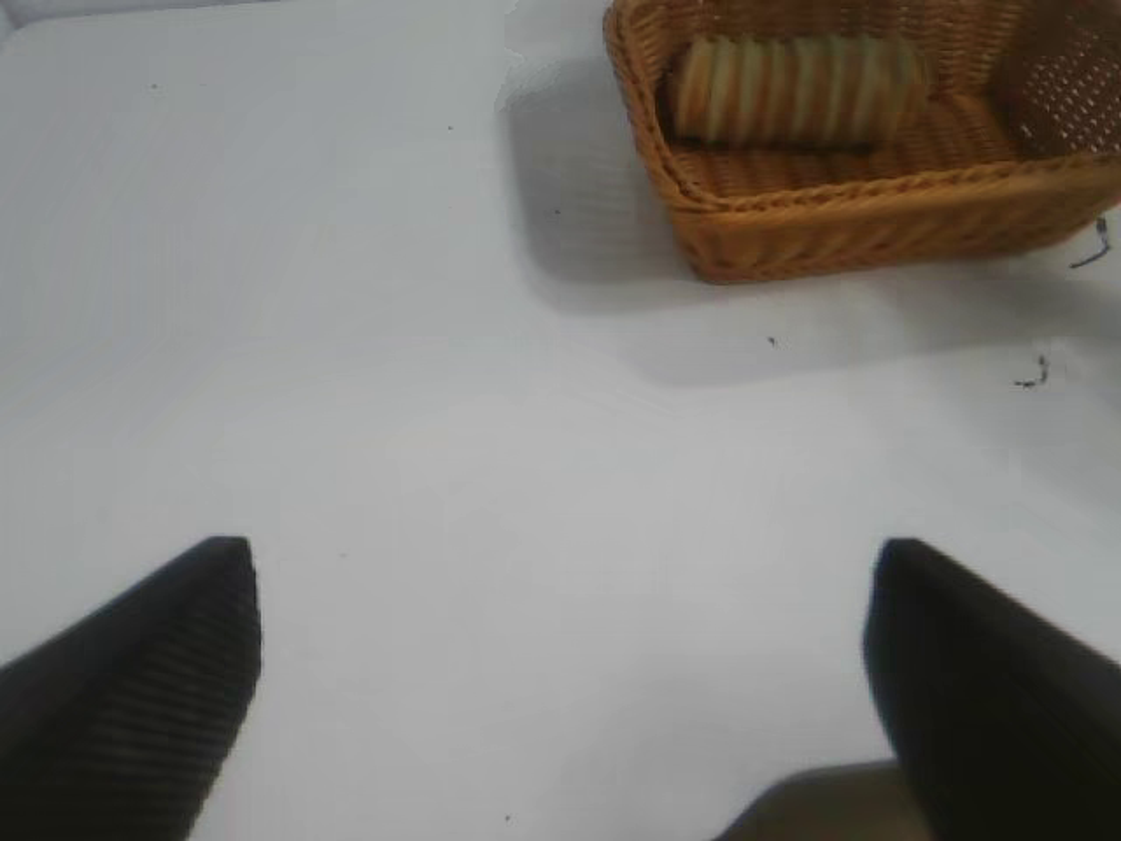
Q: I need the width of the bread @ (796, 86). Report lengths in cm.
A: roughly 5.6 cm
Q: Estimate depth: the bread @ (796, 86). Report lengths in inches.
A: roughly 18.3 in
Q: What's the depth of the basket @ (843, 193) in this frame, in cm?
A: roughly 37.8 cm
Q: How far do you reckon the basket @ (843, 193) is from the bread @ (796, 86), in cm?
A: roughly 11.5 cm
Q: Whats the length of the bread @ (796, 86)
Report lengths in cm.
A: roughly 13.7 cm
